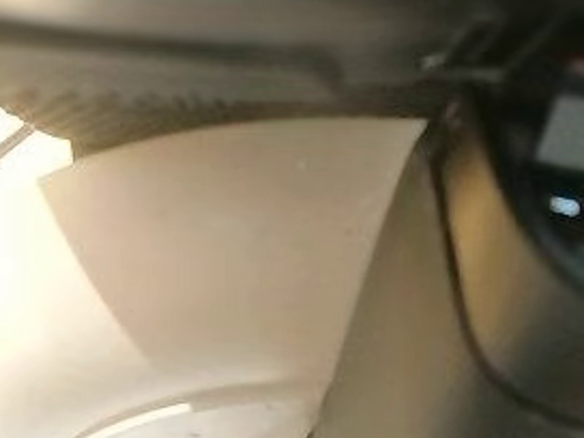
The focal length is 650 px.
### Give me the depth of pixel x=409, y=61. In m, please. Digits only.
0.066

### Identify whichever of pixel x=527, y=254 and pixel x=387, y=183 lies farther from the camera.
pixel x=387, y=183

### What's the spatial distance between pixel x=33, y=387 and pixel x=520, y=247, in m? Digits only.
0.109

### Determine whether pixel x=33, y=387 is positioned farther from the camera than pixel x=220, y=119. Yes or no?
yes

### What's the distance from my viewpoint to pixel x=63, y=430, in m? Digits only.
0.134

